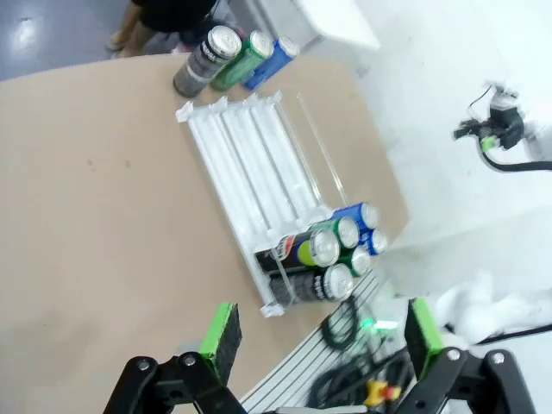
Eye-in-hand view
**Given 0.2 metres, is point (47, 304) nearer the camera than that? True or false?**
False

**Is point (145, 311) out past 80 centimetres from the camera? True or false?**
False

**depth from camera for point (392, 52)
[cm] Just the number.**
206.7

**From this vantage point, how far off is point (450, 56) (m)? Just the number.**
1.748

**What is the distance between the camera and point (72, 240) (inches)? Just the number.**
13.3

